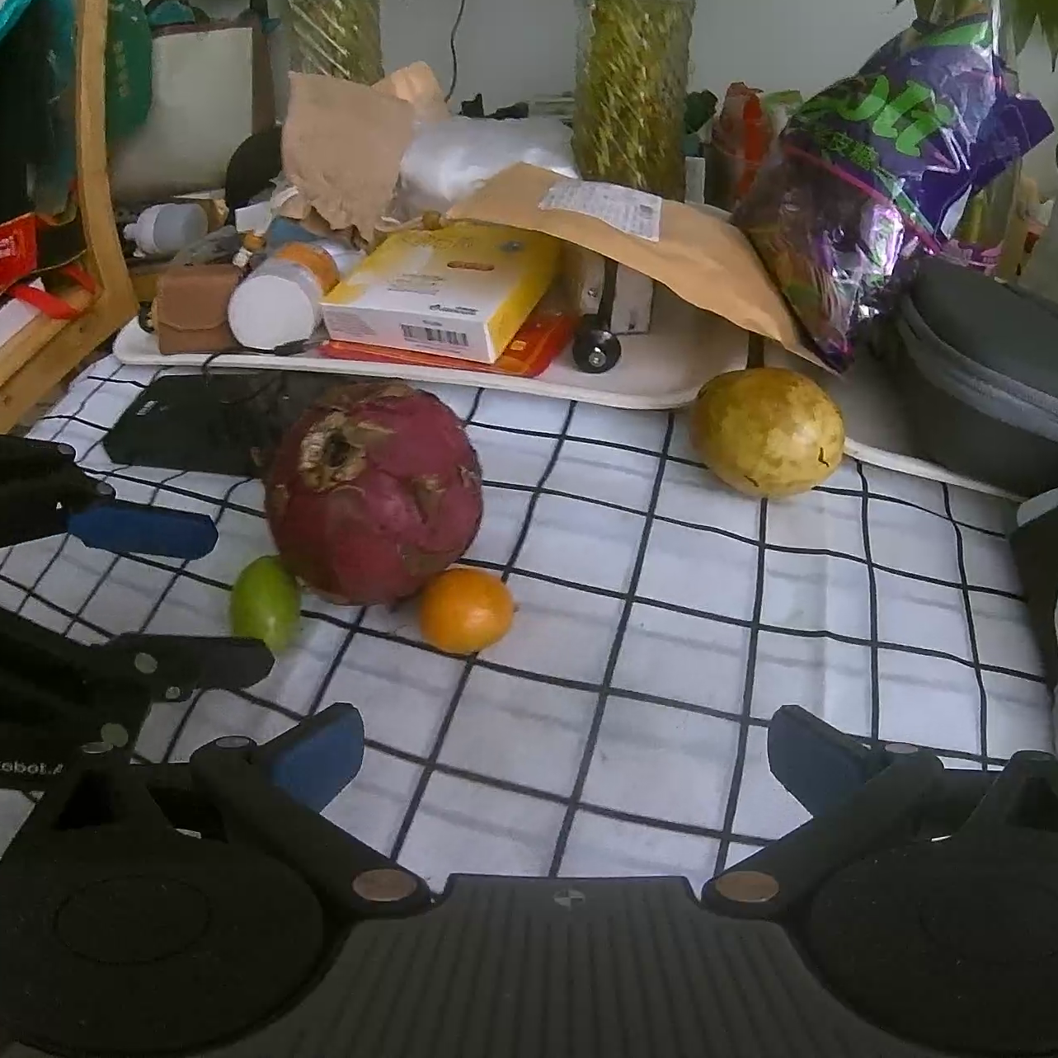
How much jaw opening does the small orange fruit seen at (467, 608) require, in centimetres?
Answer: around 3.2 cm
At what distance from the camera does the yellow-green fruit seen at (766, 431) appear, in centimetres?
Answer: around 22.4 cm
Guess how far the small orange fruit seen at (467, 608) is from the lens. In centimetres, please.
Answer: around 19.5 cm
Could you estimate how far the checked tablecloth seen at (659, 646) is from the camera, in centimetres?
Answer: around 21.0 cm
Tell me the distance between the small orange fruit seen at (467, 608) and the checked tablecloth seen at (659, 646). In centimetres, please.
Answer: around 6.7 cm
